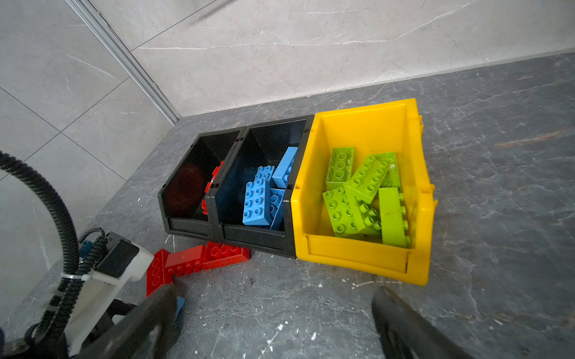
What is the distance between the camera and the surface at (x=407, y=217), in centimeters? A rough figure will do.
21 centimeters
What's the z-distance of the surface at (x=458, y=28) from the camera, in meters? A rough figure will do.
0.33 meters
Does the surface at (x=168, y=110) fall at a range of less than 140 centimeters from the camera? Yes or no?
yes
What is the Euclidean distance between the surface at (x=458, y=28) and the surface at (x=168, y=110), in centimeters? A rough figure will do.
85 centimeters
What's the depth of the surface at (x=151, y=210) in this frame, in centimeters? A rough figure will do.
46 centimeters
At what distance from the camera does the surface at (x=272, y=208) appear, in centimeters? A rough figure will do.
29 centimeters
